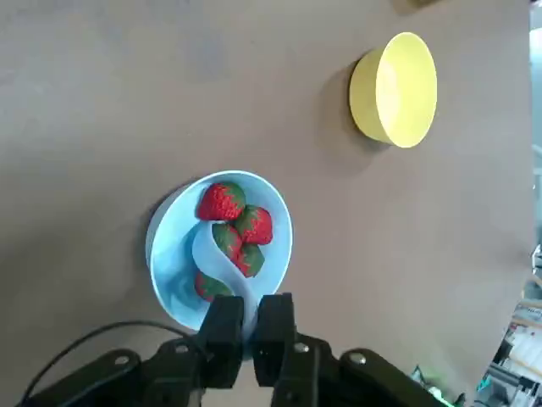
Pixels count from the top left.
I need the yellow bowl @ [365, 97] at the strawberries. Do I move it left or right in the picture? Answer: Left.
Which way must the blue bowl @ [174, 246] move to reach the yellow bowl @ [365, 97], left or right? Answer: Right.
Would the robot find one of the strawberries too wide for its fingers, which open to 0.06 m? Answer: No.
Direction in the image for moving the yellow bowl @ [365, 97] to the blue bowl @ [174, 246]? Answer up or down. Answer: Down.
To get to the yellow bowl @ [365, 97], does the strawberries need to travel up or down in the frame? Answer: Up.
